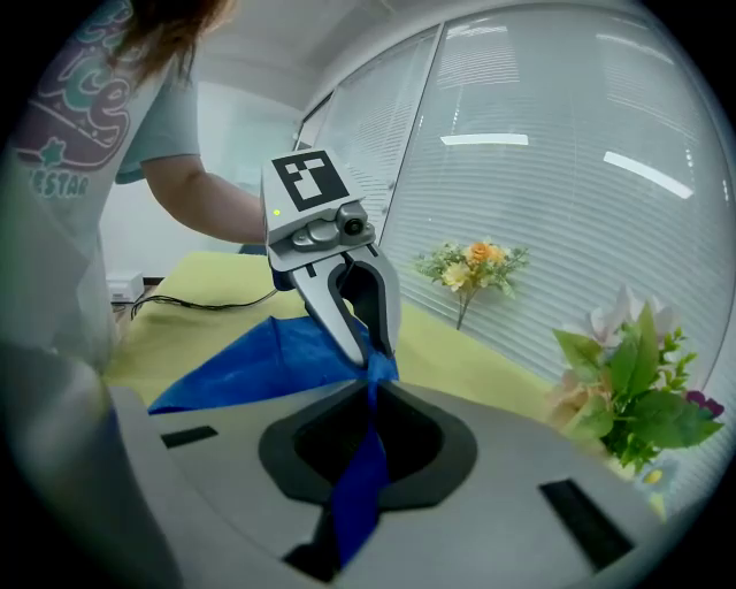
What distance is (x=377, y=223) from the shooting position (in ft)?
2.102

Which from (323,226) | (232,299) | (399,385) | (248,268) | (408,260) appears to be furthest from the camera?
(408,260)

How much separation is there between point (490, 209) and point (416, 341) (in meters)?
0.376

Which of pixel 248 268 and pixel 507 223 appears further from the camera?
pixel 248 268

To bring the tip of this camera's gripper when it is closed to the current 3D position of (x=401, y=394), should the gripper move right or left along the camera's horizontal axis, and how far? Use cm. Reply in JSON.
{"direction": "right", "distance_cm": 2.3}

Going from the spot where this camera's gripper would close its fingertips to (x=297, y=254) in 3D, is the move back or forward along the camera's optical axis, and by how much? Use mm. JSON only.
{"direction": "forward", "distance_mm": 32}

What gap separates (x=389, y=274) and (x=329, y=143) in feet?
4.584

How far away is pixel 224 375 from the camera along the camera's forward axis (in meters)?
0.123

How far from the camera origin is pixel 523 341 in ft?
1.037

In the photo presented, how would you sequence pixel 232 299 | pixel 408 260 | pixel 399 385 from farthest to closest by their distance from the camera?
pixel 408 260, pixel 232 299, pixel 399 385

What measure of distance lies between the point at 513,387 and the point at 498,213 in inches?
15.25

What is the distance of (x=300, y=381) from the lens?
155mm

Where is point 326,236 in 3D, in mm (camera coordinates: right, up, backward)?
(-40, 49, -140)

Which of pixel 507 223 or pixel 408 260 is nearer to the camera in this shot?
pixel 507 223

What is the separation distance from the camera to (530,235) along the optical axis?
30.2cm

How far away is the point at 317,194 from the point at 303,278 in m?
0.070

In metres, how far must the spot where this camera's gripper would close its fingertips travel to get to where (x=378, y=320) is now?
0.056

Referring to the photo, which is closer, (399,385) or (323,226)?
(399,385)

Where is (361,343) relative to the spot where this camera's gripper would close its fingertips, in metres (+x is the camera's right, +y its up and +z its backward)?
(-0.002, 0.013, -0.029)

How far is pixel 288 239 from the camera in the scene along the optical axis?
13.8 cm

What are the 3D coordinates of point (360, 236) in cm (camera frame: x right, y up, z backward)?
(-1.2, 5.5, -15.9)

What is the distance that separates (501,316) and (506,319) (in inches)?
0.48

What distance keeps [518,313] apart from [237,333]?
529 millimetres

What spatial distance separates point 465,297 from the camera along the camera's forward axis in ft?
1.326

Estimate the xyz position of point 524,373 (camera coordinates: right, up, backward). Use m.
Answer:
(0.313, -0.164, -0.269)

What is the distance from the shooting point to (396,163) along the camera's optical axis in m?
0.569

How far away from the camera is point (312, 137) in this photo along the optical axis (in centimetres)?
172.6
